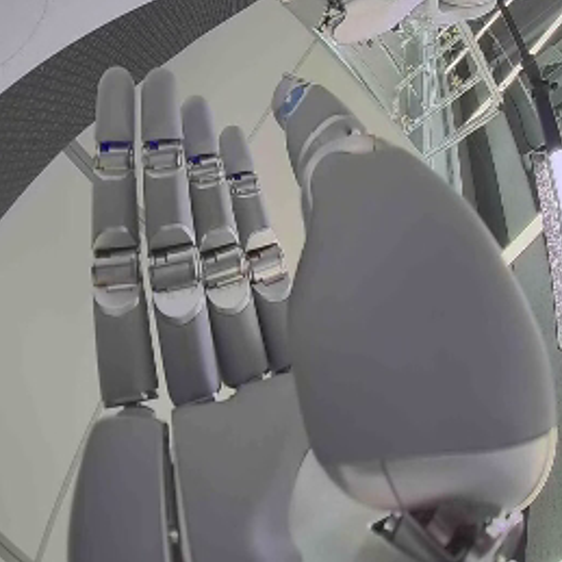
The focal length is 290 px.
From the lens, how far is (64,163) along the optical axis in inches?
25.90

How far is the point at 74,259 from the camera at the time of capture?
69.5 centimetres

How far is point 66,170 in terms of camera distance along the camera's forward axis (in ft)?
2.175

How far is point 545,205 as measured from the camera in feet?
1.498

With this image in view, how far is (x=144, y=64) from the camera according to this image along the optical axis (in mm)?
330

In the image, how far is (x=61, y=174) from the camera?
2.158ft

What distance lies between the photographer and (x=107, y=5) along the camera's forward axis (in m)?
0.176
